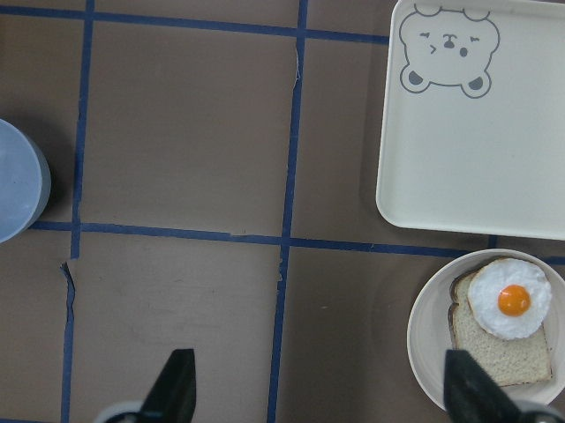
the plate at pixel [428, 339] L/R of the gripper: Right
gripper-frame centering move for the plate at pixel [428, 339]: Right 0.151 metres, then down 0.124 metres
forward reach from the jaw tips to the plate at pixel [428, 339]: 0.302 metres
